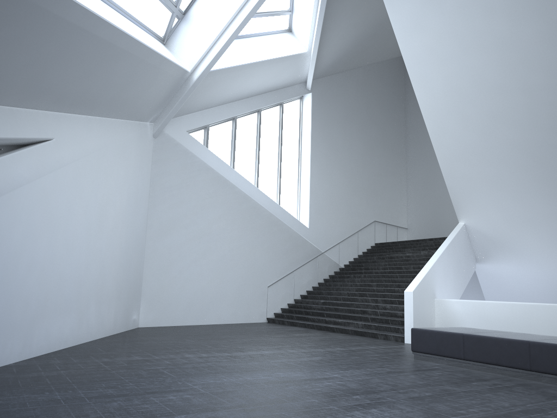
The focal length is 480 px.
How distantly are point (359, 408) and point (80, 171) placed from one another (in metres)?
6.88

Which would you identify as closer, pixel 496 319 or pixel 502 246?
pixel 496 319

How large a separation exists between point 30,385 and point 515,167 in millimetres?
12467

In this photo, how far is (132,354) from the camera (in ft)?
27.5

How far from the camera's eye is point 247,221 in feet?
56.4

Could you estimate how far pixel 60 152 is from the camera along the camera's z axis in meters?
8.52

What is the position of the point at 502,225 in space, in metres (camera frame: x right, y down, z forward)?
(7.22, 0.53, 15.52)

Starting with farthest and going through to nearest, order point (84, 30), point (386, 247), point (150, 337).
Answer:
point (386, 247) → point (150, 337) → point (84, 30)

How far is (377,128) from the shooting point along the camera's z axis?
2467 cm

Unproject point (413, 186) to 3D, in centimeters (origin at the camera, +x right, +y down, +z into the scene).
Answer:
(733, -122, 2615)

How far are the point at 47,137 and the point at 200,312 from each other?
28.0 feet

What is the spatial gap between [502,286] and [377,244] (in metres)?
6.45

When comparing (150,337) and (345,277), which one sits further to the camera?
(345,277)

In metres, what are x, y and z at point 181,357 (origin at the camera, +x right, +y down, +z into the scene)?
(-1.65, 2.53, 8.19)

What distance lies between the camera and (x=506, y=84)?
37.4 ft

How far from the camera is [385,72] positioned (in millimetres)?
25824

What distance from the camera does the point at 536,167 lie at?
12.7 metres

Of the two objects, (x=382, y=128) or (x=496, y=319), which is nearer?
(x=496, y=319)

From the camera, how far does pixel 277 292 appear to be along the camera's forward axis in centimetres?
1806

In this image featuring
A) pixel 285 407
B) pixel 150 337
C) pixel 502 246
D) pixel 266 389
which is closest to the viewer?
pixel 285 407

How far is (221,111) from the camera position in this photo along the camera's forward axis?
16702mm

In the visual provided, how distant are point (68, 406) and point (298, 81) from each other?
55.4 ft

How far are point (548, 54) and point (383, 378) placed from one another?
7723 mm
